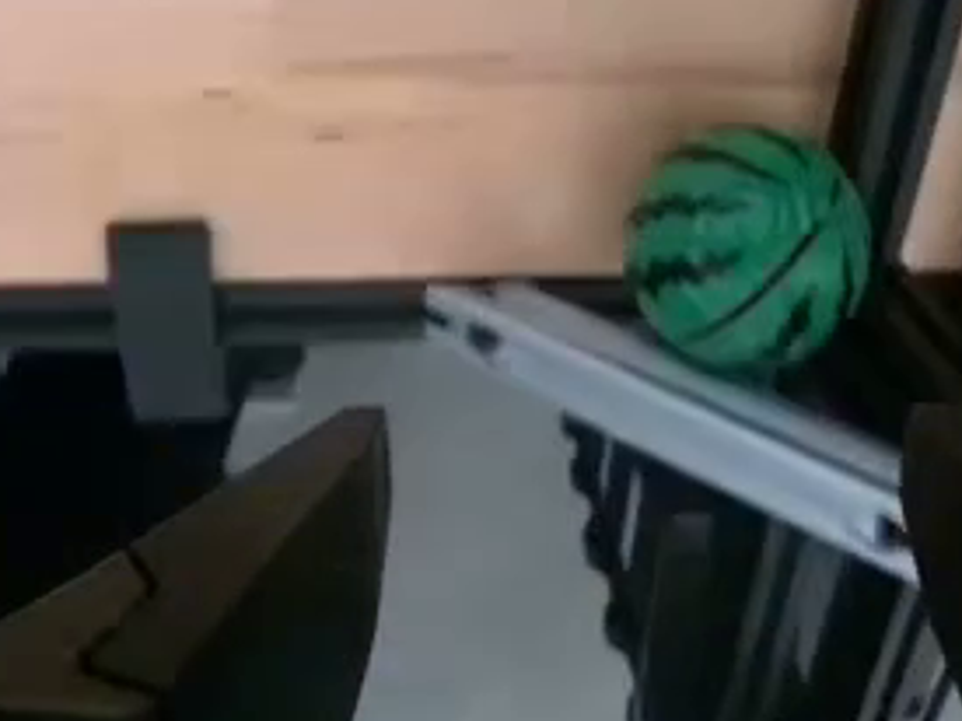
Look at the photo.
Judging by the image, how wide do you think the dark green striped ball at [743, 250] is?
5.9cm, roughly.

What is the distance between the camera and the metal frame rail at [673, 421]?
28.1cm or so.

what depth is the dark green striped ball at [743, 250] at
Roughly 26.3cm from the viewpoint.

